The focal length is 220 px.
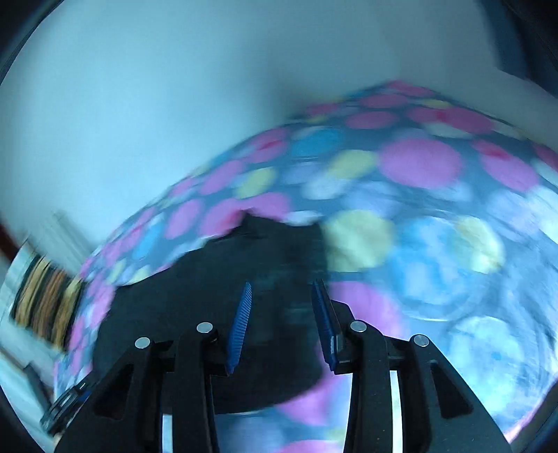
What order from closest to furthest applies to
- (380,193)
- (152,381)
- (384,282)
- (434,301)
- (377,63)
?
(152,381) < (434,301) < (384,282) < (380,193) < (377,63)

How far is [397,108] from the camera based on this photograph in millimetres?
468

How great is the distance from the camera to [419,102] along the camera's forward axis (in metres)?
0.46

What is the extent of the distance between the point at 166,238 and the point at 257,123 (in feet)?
1.77

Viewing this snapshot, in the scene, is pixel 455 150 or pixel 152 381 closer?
pixel 152 381

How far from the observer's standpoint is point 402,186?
27.8 cm

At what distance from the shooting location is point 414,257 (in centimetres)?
20.0

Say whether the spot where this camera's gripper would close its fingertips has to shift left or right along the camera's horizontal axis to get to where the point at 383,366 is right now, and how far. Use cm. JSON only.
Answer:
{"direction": "right", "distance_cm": 3.1}

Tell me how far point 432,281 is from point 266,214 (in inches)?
11.25

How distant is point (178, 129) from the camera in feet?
2.31

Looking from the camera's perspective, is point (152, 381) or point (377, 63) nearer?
point (152, 381)

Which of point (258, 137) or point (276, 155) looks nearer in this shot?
point (276, 155)

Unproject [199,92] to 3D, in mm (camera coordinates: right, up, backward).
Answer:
(-310, 525, -628)

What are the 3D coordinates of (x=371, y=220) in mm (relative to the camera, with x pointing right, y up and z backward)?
(118, 17, -267)

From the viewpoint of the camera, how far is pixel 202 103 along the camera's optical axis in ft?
2.16

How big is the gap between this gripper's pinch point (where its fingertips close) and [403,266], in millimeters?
146

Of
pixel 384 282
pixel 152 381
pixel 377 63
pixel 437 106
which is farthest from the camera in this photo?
pixel 377 63

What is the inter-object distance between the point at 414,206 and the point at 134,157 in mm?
999

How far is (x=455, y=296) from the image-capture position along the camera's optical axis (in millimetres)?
148

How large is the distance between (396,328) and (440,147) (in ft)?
1.12

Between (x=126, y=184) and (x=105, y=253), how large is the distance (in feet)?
1.16

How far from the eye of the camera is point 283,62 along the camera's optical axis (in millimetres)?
600

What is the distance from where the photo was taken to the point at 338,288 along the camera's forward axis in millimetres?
221

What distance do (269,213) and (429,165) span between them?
294 millimetres

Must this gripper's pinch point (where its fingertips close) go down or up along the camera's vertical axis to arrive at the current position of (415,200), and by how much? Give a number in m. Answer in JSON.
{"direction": "up", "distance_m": 0.081}

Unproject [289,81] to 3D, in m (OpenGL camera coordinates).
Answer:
(0.026, 0.569, -0.652)

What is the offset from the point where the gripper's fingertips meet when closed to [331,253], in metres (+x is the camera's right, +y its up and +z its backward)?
(0.059, 0.011, -0.132)
